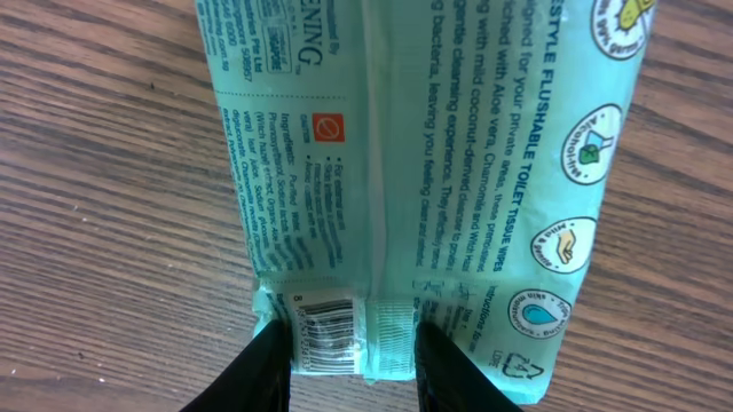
For the barcode versus the green packet in the camera frame, the vertical direction is down.
Best lateral move for the gripper to clear the green packet: left.
